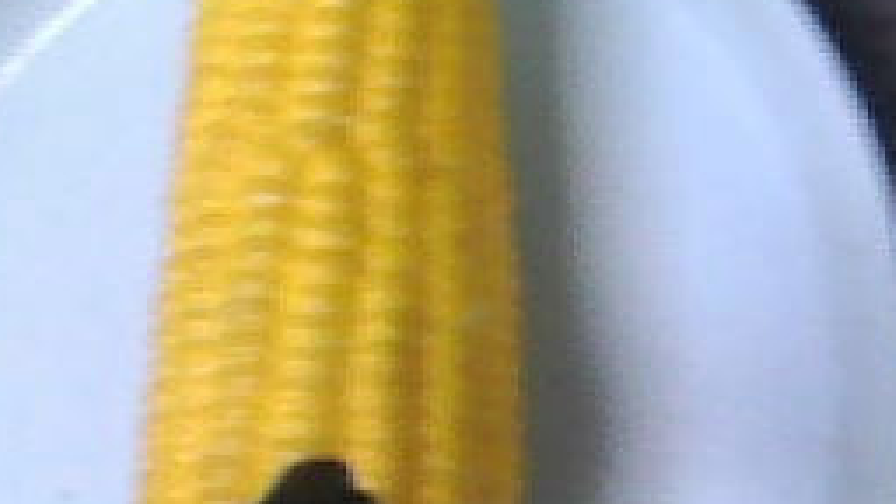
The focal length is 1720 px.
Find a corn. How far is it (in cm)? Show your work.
Location: (344, 267)
Endpoints: (161, 321), (514, 328)
Span in pixels = √((514 − 161)² + (328 − 321)²) = 353 px
True span ≈ 4.3 cm
Depth = focal length × true span ÷ span in pixels = 1720 × 4.3 ÷ 353 = 21.0 cm
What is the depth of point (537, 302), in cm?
24.9
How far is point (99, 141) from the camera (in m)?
0.271
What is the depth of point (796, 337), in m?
0.229
